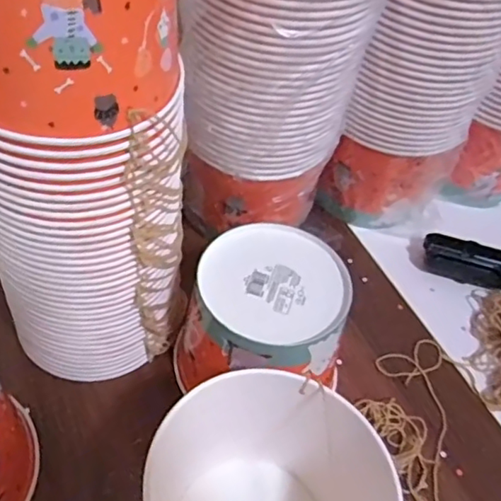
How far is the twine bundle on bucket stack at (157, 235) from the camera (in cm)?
45.3
